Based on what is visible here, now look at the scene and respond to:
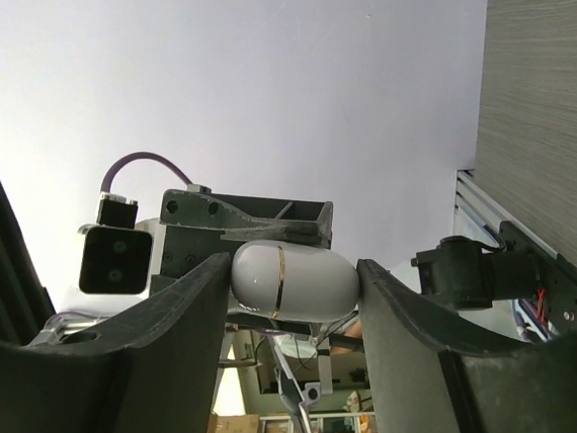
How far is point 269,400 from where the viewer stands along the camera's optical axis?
163.73 inches

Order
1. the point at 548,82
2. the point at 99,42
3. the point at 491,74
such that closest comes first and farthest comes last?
1. the point at 548,82
2. the point at 491,74
3. the point at 99,42

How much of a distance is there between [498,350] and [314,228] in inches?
4.36

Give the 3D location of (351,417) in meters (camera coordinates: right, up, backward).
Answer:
(0.658, -2.088, -4.076)

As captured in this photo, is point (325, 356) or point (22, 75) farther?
point (325, 356)

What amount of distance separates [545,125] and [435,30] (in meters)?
0.299

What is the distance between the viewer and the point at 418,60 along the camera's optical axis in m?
0.686

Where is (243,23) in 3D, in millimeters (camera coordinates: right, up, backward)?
(-77, 329, -676)

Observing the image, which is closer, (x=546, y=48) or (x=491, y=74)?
(x=546, y=48)

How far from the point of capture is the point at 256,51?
2.270ft

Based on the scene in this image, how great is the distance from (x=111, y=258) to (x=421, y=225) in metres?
0.681

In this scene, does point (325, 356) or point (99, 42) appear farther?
point (325, 356)

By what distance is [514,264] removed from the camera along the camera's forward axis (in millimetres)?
475

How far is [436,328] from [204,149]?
72.8 centimetres

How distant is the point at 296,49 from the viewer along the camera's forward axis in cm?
68.9

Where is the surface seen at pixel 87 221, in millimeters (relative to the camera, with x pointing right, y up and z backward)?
(-417, -9, -830)

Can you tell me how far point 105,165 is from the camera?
2.571 feet

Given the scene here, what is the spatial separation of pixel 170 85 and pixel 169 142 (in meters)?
0.104

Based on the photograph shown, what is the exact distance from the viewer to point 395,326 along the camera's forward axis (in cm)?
8.6

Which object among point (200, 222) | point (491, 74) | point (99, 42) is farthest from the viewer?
point (99, 42)

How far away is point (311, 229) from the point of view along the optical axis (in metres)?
0.151

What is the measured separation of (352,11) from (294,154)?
0.266 m

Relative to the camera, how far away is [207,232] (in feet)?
0.779
